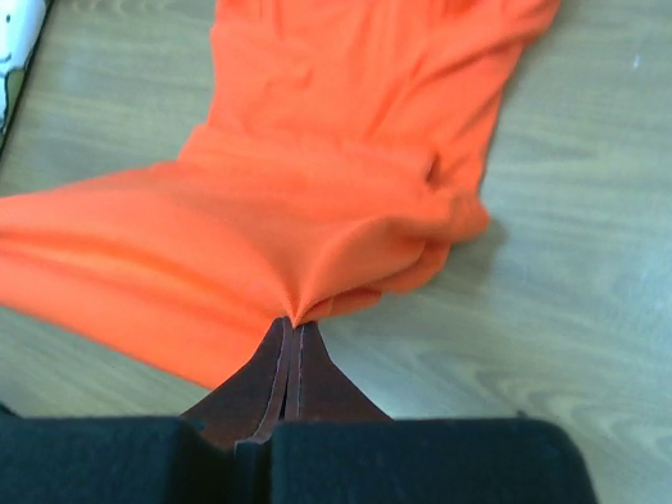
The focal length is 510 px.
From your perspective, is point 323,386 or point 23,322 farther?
point 23,322

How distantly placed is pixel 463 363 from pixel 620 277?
94 mm

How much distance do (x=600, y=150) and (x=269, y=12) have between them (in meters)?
0.240

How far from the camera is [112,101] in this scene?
0.448 metres

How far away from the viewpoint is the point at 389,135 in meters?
0.315

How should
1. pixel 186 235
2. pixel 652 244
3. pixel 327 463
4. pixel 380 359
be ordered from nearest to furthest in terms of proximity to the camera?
pixel 327 463, pixel 186 235, pixel 652 244, pixel 380 359

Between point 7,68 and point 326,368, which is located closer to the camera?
point 326,368

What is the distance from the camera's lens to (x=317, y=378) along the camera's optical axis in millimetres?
97

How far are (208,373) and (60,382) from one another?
339 millimetres

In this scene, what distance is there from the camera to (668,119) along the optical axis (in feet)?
0.875

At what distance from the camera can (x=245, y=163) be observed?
0.338 m

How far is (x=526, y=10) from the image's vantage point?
0.278 m

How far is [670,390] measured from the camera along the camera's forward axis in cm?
25.0

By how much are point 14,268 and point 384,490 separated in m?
0.244

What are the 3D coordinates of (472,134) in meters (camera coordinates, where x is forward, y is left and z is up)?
(0.301, -0.080, 0.069)

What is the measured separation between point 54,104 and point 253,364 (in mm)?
487

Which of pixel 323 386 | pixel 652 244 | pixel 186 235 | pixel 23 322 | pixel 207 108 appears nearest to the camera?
pixel 323 386

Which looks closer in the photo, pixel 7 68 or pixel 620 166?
pixel 620 166

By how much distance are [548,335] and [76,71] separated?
470 mm

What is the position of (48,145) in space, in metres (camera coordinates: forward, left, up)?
(0.479, 0.281, 0.104)

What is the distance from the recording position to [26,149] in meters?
0.492

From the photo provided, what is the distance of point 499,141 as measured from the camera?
30.1cm

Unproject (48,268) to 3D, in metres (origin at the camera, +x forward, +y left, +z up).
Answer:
(0.215, 0.126, -0.007)
